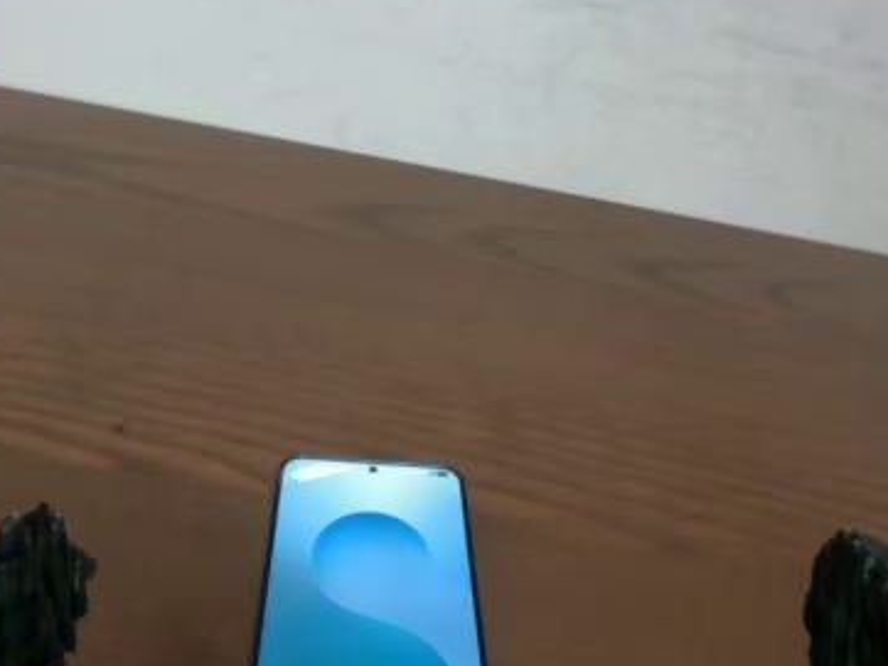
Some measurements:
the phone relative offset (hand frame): Left: 2.3cm, down: 14.4cm, forward: 10.6cm.
